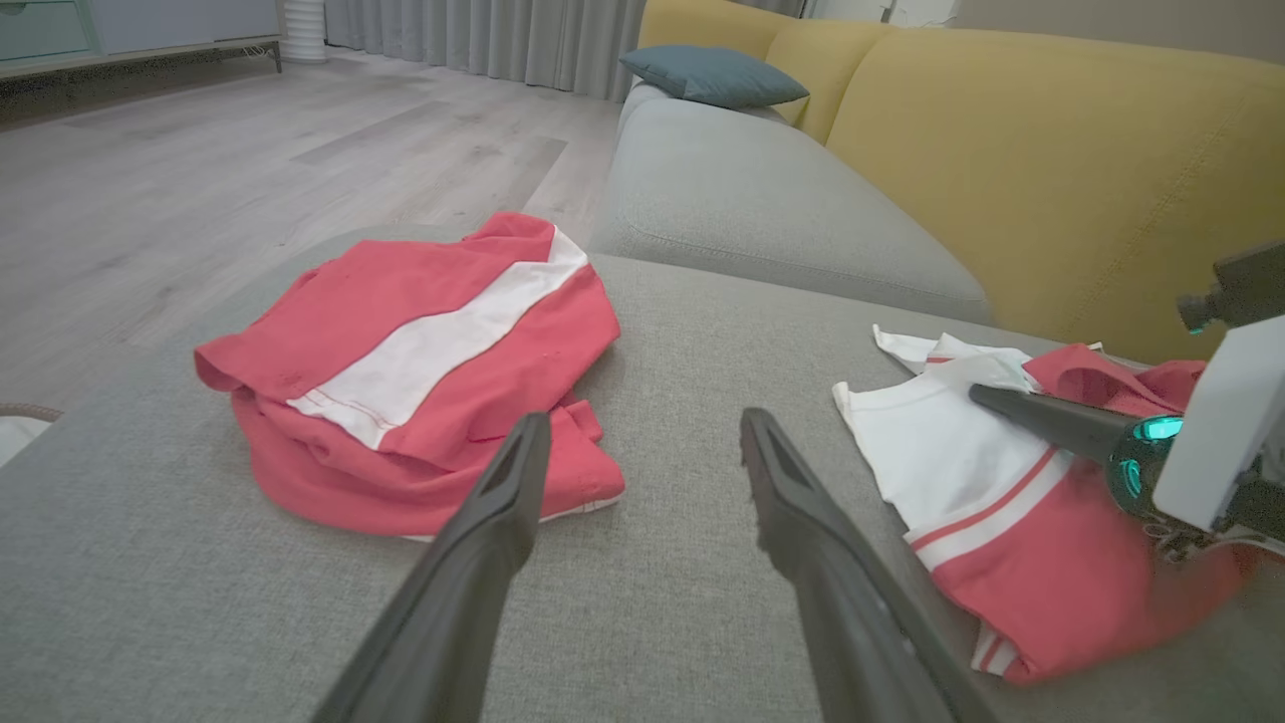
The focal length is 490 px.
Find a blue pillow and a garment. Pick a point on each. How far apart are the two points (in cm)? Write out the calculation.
Blue pillow: pixel (716, 76), depth ≈ 148.6 cm
Garment: pixel (426, 339), depth ≈ 23.9 cm
Offset across the image ≈ 97.8 cm
Depth offset = 148.6 - 23.9 = 124.7 cm
Distance = √(offset across the image² + depth offset²) = √(97.8² + 124.7²) = 158.5 cm
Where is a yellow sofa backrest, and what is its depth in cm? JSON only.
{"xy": [1077, 154], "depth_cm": 62.2}
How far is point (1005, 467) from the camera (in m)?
0.237
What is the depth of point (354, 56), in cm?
293.0
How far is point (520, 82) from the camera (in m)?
3.264
